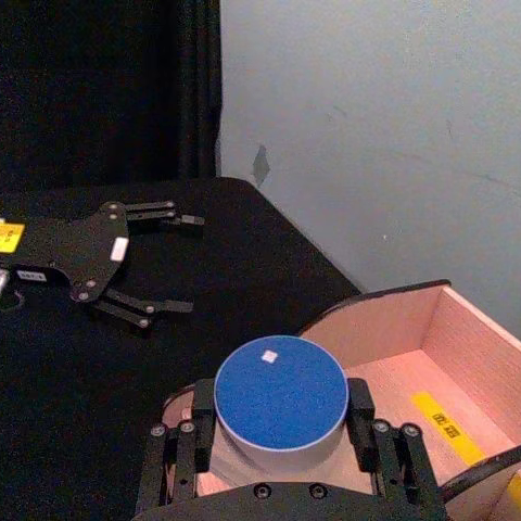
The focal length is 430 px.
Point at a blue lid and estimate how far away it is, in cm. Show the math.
Pixel: (281, 388)
Opposite edges: (215, 392), (347, 392)
Span in pixels = 347 - 215 = 132 px
Real span ≈ 4.6 cm
Depth = focal length × real span / span in pixels = 430 × 4.6 / 132 = 15.0 cm
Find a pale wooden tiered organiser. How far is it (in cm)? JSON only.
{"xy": [417, 339], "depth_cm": 29.4}
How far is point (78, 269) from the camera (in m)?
0.280
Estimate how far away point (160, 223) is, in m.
0.324
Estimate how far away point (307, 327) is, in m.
0.251
